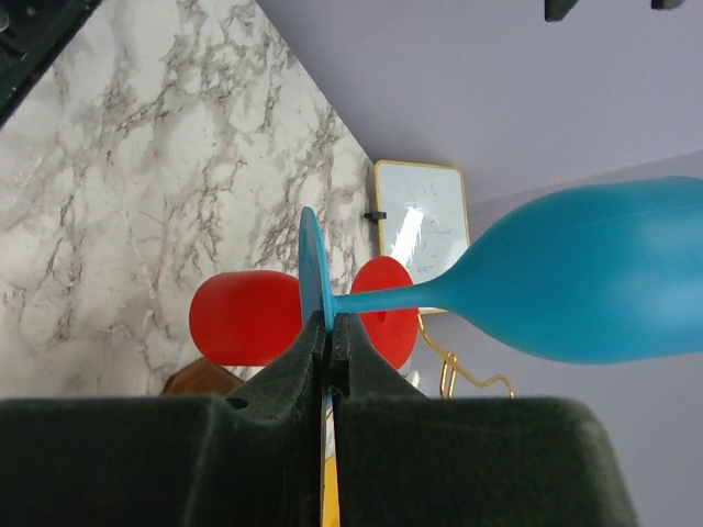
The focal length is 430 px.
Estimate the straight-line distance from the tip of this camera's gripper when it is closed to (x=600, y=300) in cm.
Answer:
9.5

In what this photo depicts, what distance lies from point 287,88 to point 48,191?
40.1cm

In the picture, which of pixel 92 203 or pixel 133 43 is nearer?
pixel 92 203

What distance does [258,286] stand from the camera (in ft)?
1.082

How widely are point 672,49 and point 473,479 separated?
831mm

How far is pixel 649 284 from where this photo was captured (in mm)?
150

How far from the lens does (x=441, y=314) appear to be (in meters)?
0.916

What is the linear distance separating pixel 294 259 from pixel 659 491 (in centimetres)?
60.1

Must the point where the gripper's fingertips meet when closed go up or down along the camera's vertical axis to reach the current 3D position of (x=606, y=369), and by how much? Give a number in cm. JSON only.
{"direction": "down", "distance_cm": 15.1}

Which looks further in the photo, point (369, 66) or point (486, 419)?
point (369, 66)

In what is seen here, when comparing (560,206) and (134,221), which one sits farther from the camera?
(134,221)

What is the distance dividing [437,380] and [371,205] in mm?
366

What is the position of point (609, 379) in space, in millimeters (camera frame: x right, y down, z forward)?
(411, 183, 688)

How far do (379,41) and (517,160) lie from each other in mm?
373

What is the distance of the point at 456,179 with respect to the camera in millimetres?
909

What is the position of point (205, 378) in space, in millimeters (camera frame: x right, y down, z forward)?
(-155, 118, 451)

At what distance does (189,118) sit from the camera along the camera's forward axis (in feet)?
1.625

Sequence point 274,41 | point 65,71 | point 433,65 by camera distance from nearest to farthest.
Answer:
1. point 65,71
2. point 274,41
3. point 433,65

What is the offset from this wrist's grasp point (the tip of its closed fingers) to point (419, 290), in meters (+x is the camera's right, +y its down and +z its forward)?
(0.032, -0.009, 0.020)

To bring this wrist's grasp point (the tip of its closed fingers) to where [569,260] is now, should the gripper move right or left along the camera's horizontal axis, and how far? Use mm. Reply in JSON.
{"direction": "right", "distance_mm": 85}

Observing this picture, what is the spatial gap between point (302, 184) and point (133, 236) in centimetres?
30.0

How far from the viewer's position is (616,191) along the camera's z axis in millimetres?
168

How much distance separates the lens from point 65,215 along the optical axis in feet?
1.205

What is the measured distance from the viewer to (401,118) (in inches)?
32.48

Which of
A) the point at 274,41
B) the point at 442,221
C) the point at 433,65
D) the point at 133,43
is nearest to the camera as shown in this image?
the point at 133,43

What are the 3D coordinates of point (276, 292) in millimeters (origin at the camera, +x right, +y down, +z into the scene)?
(-58, 20, 325)

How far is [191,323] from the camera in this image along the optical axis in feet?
1.138
